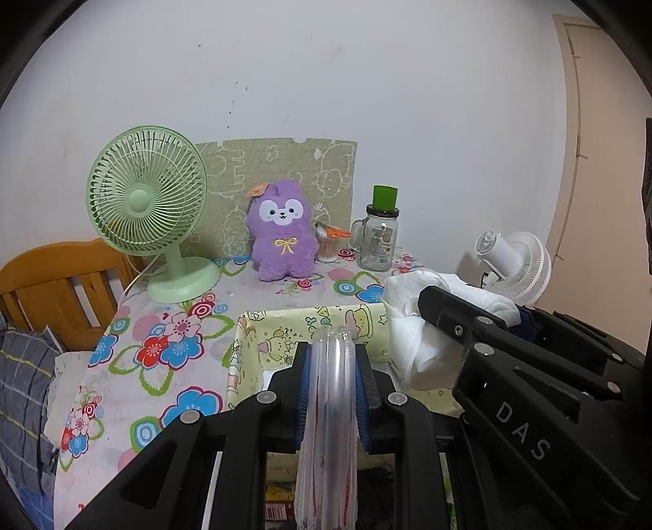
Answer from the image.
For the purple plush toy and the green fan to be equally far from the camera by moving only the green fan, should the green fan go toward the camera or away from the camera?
Away from the camera
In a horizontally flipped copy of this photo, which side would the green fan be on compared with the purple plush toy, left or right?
Right
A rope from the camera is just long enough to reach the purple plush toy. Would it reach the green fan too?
Yes
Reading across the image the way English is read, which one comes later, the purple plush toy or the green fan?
The purple plush toy
